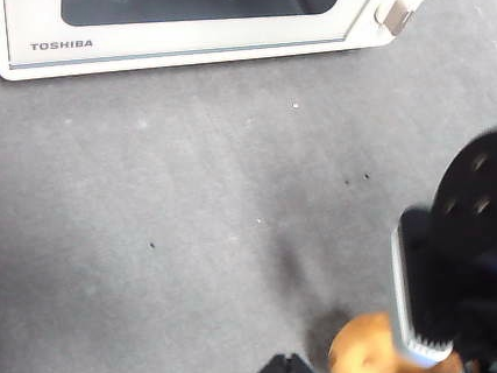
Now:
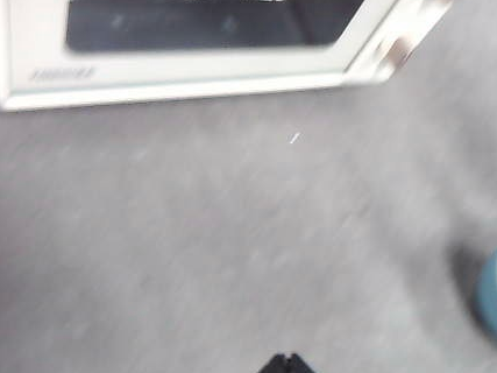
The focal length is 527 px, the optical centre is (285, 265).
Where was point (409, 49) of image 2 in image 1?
[409, 9]
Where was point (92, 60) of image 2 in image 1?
[91, 31]
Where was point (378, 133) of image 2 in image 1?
[381, 99]
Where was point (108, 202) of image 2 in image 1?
[112, 170]
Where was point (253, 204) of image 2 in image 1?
[255, 171]
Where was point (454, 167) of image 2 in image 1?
[458, 131]
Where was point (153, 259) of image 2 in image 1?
[157, 225]
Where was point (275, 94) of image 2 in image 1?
[275, 62]
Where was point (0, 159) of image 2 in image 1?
[6, 130]
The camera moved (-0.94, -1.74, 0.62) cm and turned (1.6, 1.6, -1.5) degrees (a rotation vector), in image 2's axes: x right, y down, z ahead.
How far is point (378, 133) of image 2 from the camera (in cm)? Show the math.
Match in image 1: (381, 99)
Lens distortion: small
Without the rotation = (381, 99) rotated by (-1.6, -1.6, 1.5) degrees = (369, 118)
Shift in y = 118 - 133 = -15 px
Pixels from centre = 118 - 265 = -147 px
Depth = (focal length × move down - pixels from centre × move ahead) / shift = (527 × (-1.74) - (-147) × 0.62) / (-15) = (-916.98 - (-91.14)) / (-15) = -825.84 / (-15) = 55.1 cm
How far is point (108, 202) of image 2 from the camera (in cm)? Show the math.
Match in image 1: (112, 170)
Lens distortion: small
Without the rotation = (112, 170) rotated by (-1.6, -1.6, 1.5) degrees = (99, 180)
Shift in y = 180 - 202 = -22 px
Pixels from centre = 180 - 265 = -85 px
Depth = (focal length × move down - pixels from centre × move ahead) / shift = (527 × (-1.74) - (-85) × 0.62) / (-22) = (-916.98 - (-52.7)) / (-22) = -864.28 / (-22) = 39.3 cm
